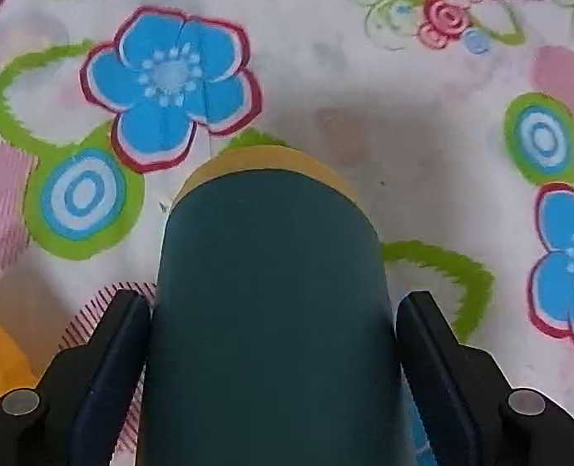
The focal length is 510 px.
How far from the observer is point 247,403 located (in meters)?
0.09

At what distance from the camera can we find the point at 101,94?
202 mm

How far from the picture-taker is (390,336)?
0.12 metres

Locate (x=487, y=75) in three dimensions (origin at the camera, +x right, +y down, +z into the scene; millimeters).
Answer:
(105, -80, 243)

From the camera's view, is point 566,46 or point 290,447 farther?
point 566,46

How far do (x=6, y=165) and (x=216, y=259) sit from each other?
0.418 feet

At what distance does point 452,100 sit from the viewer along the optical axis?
23.4 centimetres

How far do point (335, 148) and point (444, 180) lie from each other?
0.05m

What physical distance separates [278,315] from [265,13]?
0.17 m

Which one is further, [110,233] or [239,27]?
[239,27]

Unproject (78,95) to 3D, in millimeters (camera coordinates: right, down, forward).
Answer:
(-89, -57, 200)

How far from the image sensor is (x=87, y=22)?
0.690 feet

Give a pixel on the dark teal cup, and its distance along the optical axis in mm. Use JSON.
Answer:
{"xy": [279, 385], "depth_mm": 91}

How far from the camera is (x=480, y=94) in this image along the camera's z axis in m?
0.24

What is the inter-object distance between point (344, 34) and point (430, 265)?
11.6cm

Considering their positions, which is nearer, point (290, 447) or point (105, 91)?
point (290, 447)

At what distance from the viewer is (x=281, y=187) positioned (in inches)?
4.84

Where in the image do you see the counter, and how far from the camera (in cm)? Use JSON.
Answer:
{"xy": [320, 36], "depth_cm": 23.0}

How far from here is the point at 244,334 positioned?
0.323 ft
